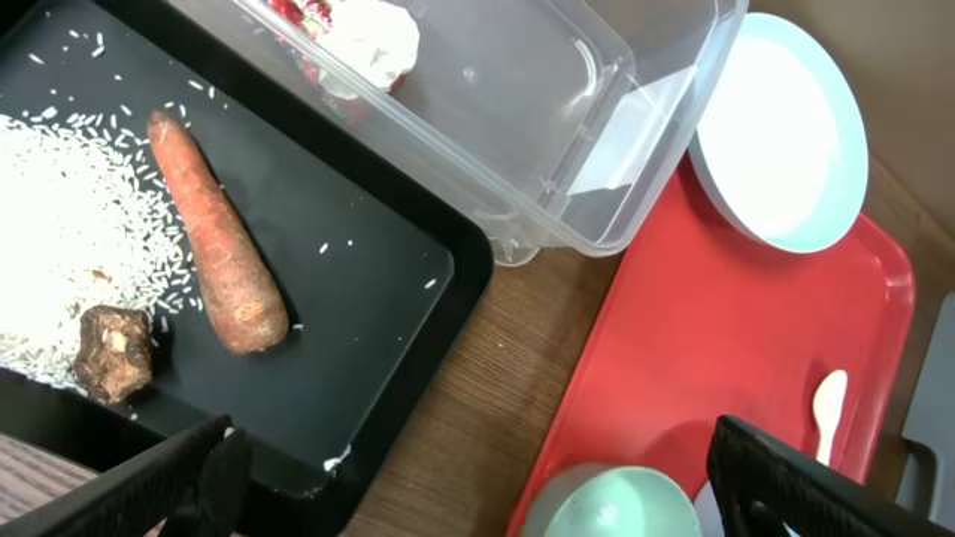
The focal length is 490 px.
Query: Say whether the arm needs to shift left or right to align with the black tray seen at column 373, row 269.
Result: left
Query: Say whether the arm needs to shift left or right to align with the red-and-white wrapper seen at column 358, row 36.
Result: left
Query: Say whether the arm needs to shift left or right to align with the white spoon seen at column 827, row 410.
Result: right
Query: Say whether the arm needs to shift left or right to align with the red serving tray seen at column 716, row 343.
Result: right
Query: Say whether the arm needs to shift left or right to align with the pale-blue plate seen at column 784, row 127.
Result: right
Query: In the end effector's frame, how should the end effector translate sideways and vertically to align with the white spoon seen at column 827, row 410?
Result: right: 291mm, down: 209mm
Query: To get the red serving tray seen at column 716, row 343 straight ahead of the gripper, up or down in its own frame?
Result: down
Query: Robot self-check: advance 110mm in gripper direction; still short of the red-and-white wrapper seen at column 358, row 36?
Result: yes
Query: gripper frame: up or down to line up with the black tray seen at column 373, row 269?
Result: down
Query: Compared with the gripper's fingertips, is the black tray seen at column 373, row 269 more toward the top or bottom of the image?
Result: top
